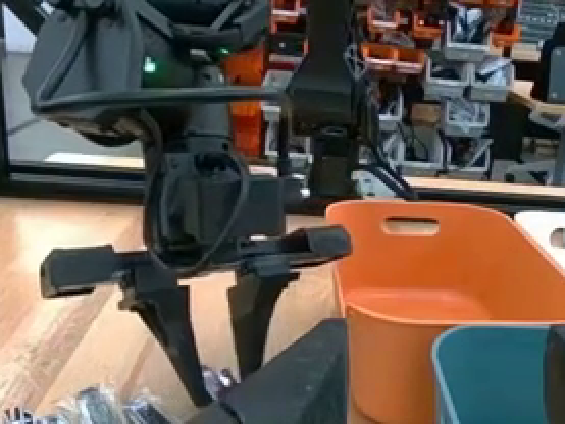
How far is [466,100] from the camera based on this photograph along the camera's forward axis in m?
2.28

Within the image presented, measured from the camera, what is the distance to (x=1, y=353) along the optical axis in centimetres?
45.0

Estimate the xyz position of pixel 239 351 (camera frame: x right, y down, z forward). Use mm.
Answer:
(-25, 86, 413)

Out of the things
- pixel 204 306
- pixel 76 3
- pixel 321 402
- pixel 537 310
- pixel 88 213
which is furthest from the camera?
pixel 88 213

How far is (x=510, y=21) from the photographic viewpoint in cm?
224.4

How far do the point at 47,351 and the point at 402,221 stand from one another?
281mm

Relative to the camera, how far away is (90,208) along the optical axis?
28.37 inches

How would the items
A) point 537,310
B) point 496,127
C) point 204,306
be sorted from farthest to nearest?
1. point 496,127
2. point 204,306
3. point 537,310

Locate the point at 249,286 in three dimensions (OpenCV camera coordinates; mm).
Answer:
(-18, 44, 400)

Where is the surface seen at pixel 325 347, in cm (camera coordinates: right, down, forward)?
(0.6, 1.9, 9.2)

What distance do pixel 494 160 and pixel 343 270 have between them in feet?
7.00

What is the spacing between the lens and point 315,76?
65.6 centimetres

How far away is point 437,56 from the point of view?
7.454 feet

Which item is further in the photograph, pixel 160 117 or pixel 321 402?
pixel 160 117

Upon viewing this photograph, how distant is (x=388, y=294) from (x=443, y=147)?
1.91 m

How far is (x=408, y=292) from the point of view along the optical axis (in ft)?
1.75

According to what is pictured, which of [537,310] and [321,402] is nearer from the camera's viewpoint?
[321,402]

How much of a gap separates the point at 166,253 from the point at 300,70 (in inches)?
13.21

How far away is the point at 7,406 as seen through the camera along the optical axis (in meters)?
0.40

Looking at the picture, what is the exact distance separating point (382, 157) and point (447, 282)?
0.839ft

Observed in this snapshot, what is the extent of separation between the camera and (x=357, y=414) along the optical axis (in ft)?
1.28

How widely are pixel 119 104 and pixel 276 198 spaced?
0.304ft
